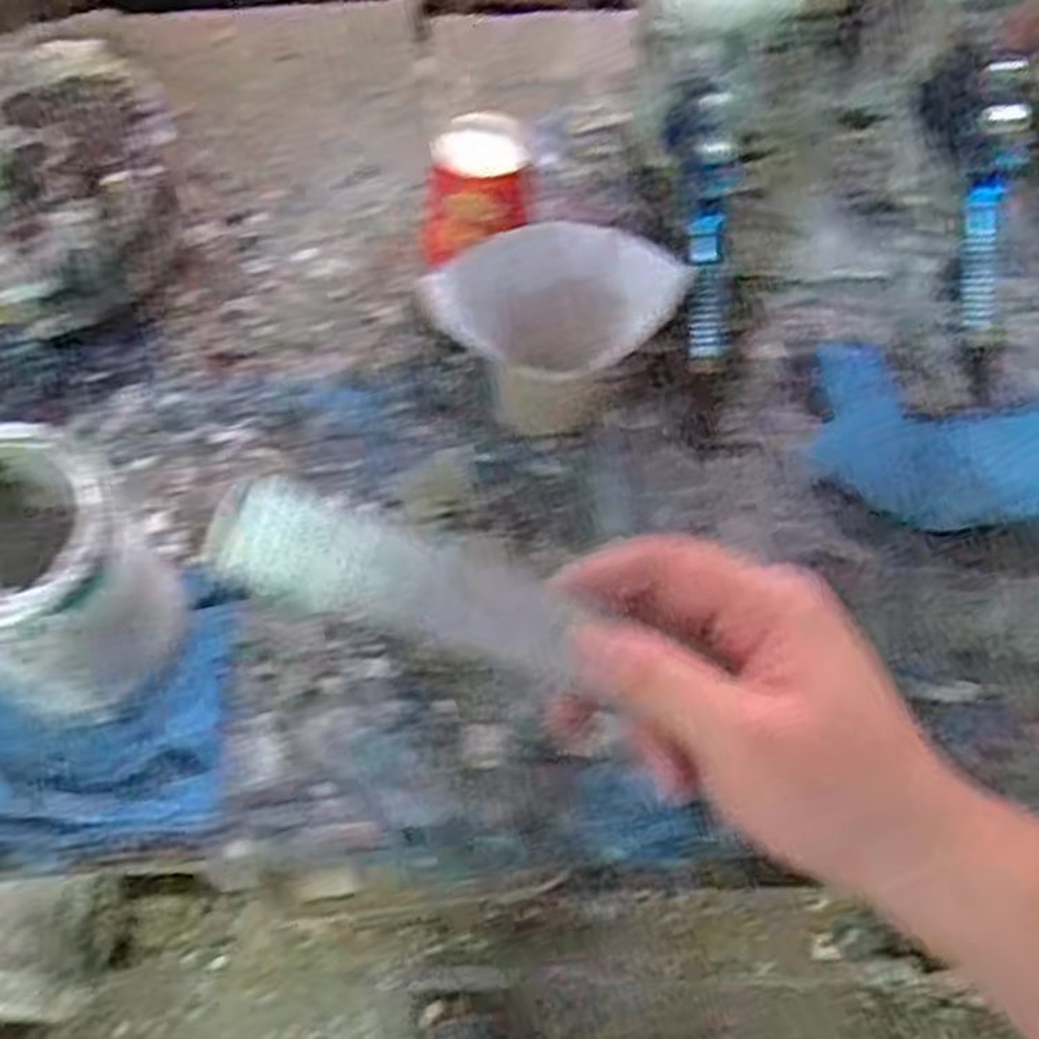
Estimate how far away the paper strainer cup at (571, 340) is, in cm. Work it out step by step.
Opposite edges: (493, 405), (693, 268)
True size ≈ 14.5 cm
Size in pixels = sqrt((693 - 493)^2 + (405 - 268)^2) = 242 px
Focal length ≈ 1050 px
Distance = focal length * true size / size in pixels = 1050 * 14.5 / 242 = 62.9 cm
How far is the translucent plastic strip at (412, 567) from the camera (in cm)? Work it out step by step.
Opposite edges: (211, 519), (567, 637)
True size ≈ 12.2 cm
Size in pixels = sqrt((567 - 211)^2 + (637 - 519)^2) = 375 px
Distance = focal length * true size / size in pixels = 1050 * 12.2 / 375 = 34.2 cm
